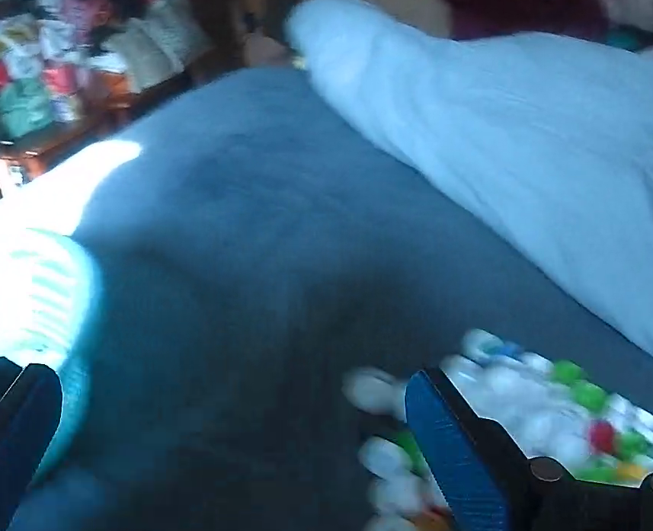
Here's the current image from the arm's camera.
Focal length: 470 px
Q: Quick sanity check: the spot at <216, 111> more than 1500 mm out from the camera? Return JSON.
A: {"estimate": false}
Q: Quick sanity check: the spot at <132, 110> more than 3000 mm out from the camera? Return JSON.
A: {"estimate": false}
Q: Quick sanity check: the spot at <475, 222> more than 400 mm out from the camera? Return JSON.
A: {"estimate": true}
